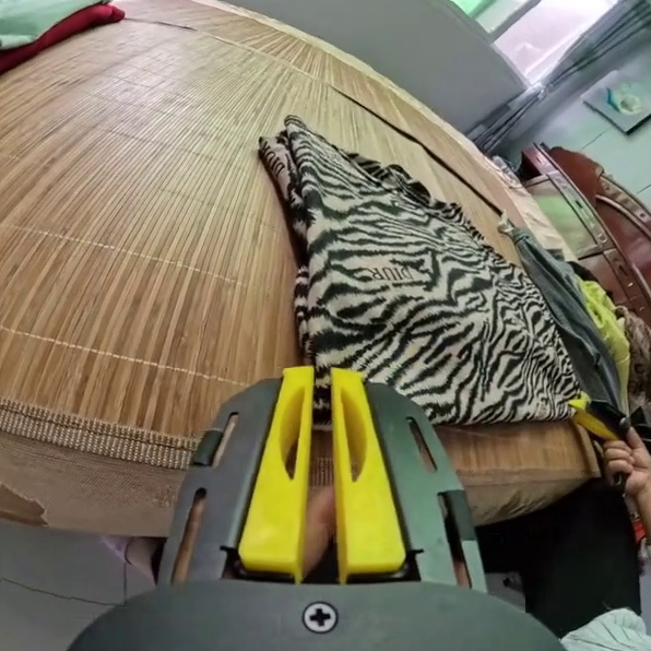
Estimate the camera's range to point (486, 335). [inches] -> 13.6 in.
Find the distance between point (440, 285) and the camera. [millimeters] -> 347 mm.
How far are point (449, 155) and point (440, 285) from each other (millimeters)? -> 880 mm.
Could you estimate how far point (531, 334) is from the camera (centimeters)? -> 49.3 cm.
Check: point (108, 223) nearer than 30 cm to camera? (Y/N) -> Y.
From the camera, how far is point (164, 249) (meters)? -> 0.199 m.
